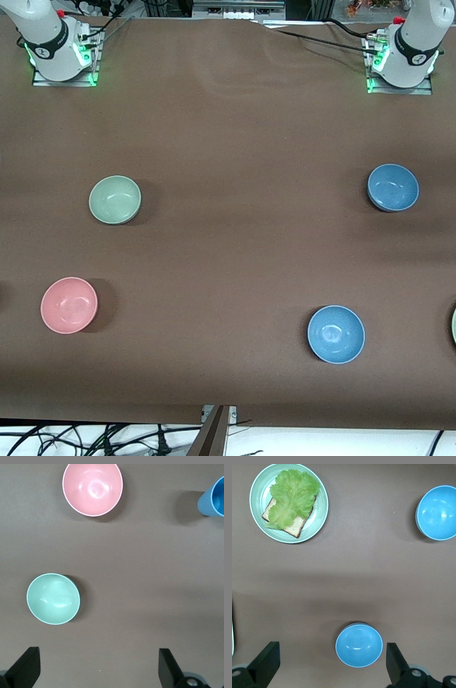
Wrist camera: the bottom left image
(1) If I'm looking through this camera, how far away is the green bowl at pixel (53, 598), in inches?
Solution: About 22.0 in.
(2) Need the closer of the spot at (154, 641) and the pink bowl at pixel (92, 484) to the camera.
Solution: The pink bowl at pixel (92, 484).
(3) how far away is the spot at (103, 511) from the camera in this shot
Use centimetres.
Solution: About 48.1 cm.
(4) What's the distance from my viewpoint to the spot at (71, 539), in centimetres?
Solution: About 53.0 cm.
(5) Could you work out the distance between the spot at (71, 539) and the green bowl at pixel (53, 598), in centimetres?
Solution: About 17.0 cm.
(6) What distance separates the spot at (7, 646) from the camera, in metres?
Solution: About 0.594 m.
